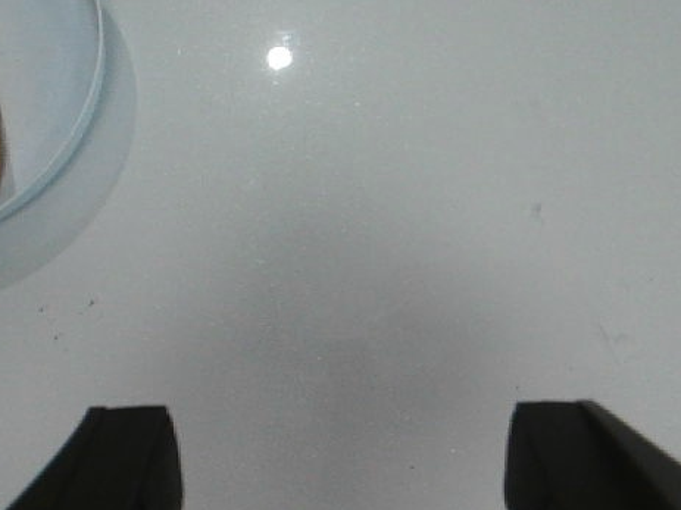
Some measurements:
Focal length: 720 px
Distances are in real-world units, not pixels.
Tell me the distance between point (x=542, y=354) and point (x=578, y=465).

Roughly 21.4 cm in a straight line.

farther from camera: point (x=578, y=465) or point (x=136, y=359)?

The more distant is point (x=136, y=359).

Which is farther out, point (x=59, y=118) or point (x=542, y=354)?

It's point (x=59, y=118).

